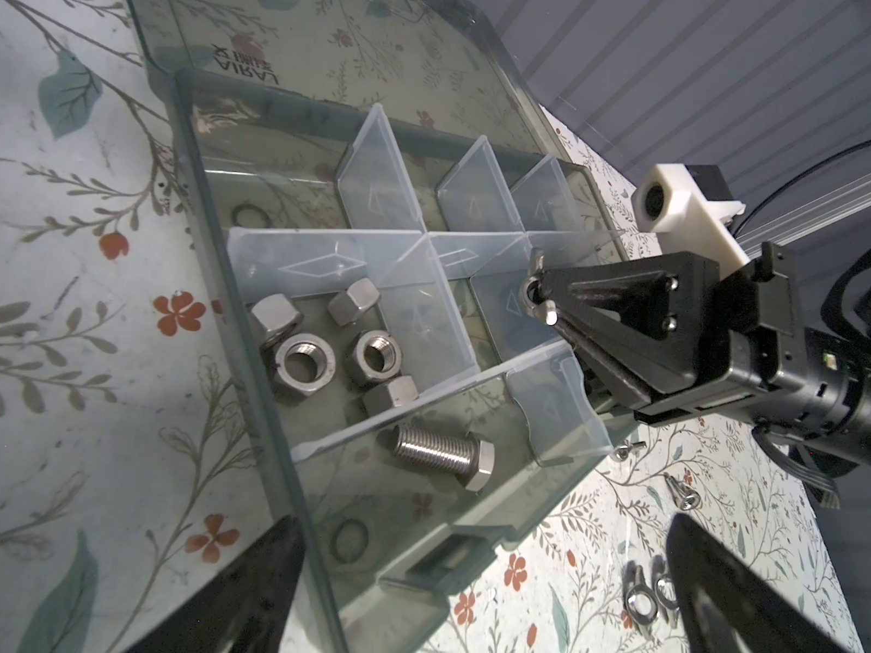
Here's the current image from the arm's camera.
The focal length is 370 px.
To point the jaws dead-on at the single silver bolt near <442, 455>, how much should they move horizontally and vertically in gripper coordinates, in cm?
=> 2.0 cm to the left / 4.2 cm down
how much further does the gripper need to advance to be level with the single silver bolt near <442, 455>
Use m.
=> 0.067 m
